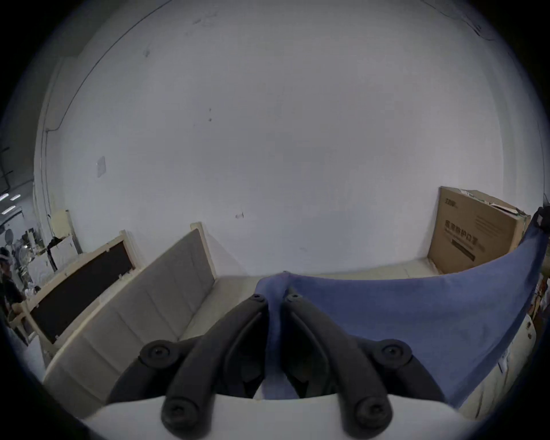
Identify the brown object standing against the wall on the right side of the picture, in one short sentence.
It is a cardboard box.
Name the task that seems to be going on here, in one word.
Folding
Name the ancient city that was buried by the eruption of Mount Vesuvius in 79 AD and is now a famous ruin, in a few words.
Pompeii
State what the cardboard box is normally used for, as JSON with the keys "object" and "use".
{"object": "cardboard box", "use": "storing or shipping goods"}
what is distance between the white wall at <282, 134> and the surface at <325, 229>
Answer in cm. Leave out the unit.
54.4
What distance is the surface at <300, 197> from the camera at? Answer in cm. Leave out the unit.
81.8
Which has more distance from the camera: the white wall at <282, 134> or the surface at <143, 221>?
surface at <143, 221>
